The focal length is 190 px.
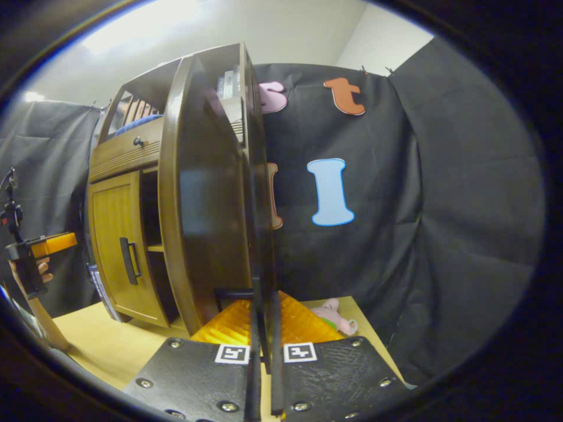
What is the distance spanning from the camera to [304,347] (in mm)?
62

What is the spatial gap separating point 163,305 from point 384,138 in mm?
1116

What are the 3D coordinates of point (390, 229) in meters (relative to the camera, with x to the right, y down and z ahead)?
(0.494, 0.090, 0.743)

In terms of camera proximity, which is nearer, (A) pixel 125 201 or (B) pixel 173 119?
(B) pixel 173 119

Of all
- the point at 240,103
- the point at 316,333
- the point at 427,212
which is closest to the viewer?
the point at 316,333

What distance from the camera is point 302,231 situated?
74.0 centimetres

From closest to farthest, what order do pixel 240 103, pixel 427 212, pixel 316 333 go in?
1. pixel 316 333
2. pixel 240 103
3. pixel 427 212

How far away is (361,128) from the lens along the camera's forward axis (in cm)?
74.3

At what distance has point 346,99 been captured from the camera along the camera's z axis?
0.743 m

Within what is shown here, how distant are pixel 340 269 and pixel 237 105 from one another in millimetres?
760

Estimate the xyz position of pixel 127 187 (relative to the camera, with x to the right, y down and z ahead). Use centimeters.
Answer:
(-39.8, -7.5, 36.7)

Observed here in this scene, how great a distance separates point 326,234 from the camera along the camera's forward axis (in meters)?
0.739

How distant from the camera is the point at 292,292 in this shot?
74.0 cm

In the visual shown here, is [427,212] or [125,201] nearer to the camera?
[125,201]

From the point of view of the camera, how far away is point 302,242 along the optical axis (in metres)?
0.739

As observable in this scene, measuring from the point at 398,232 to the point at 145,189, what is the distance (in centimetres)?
97.5

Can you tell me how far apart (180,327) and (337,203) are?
2.416 ft

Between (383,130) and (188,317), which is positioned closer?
(188,317)

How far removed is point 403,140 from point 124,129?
116.0 centimetres

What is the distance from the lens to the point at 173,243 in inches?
3.80

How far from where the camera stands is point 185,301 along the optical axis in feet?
0.315

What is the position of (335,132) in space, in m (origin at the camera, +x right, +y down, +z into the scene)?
(0.243, -0.391, 0.746)

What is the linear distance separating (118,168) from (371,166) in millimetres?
920
